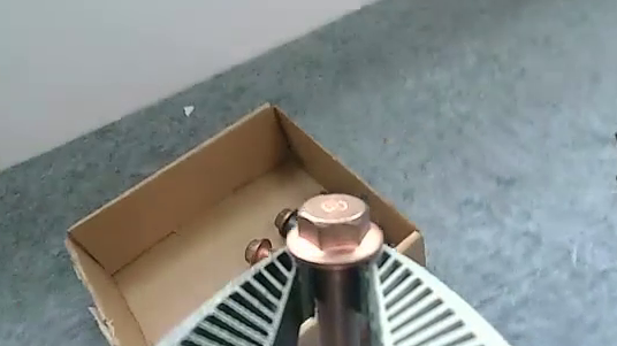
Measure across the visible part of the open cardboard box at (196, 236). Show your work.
Real span ≈ 16.4 cm
Edge pixels: (80, 278), (360, 179)
Span in pixels = sqrt((360 - 80)^2 + (278 - 179)^2) = 297 px
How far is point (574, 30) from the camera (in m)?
0.422
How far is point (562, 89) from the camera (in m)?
0.384
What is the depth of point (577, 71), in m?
0.392
